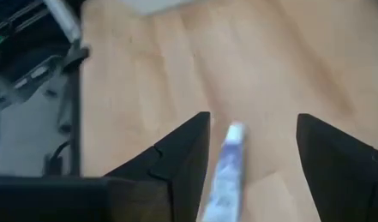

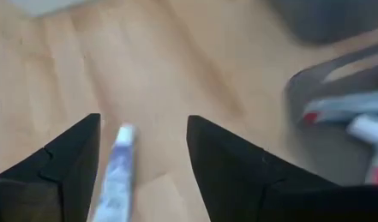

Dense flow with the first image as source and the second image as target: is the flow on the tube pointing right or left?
Left
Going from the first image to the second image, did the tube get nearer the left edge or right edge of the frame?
Left edge
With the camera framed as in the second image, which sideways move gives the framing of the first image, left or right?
Left
